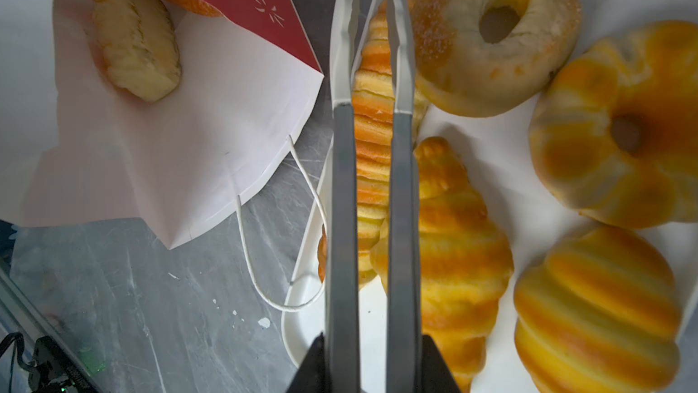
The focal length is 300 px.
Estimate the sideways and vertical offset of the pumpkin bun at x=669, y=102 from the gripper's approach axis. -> right 13.2 cm, then up 5.5 cm
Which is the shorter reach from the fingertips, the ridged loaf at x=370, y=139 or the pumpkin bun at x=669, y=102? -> the ridged loaf
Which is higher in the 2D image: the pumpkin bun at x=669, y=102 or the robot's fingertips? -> the pumpkin bun at x=669, y=102
